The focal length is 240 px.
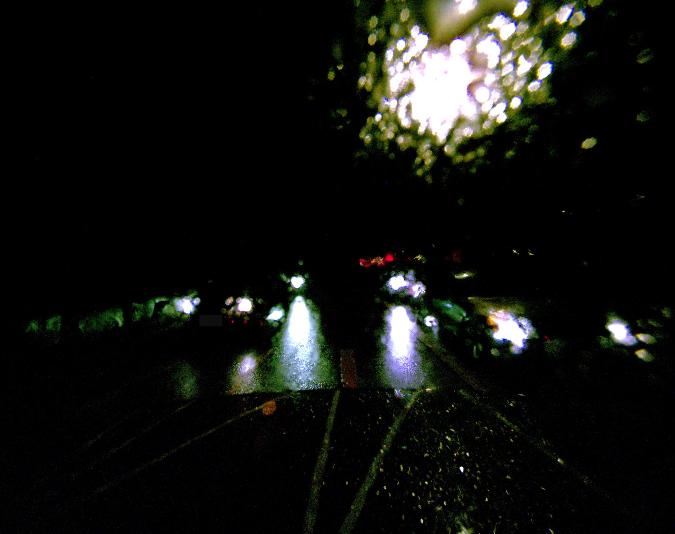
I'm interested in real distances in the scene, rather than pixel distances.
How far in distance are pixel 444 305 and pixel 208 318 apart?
16.5ft

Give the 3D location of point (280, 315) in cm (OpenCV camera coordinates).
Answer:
(-212, 167, 862)

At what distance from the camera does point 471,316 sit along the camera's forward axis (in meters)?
3.94

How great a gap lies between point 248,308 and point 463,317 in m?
4.56

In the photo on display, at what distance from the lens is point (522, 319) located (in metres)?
3.41

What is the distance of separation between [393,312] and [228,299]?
548 cm

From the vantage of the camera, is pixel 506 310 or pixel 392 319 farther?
pixel 392 319

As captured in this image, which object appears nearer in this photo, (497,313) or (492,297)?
(497,313)

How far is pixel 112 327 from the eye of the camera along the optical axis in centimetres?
591

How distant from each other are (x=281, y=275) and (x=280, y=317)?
4.84 feet

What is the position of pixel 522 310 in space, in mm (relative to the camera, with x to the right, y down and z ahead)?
(2951, 658, 3802)

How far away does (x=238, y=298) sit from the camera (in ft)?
18.2

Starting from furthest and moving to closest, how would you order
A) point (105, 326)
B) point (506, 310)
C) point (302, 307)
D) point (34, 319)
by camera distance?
point (302, 307) > point (105, 326) > point (34, 319) > point (506, 310)

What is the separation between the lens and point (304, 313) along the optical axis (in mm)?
8789

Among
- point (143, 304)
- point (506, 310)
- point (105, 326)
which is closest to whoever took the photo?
point (506, 310)

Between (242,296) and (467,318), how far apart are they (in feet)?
16.1

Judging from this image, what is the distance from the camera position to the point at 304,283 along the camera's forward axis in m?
14.8

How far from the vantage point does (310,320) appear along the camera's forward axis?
769 cm

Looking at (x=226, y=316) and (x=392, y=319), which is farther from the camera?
(x=392, y=319)

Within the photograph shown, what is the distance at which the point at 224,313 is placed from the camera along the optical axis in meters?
5.26

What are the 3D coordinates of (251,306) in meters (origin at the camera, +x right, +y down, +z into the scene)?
(-2.05, 0.87, 5.60)

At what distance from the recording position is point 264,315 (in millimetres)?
6320

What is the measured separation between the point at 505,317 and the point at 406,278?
702cm
